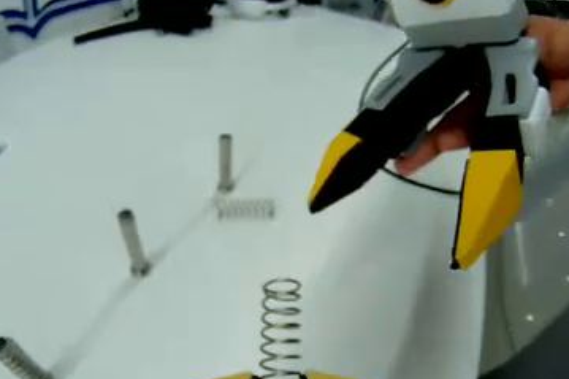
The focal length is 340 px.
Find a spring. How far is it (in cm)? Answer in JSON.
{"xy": [227, 208], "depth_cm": 30.3}
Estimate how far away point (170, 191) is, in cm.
31.8
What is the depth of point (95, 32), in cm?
75.4
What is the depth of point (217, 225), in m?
0.290
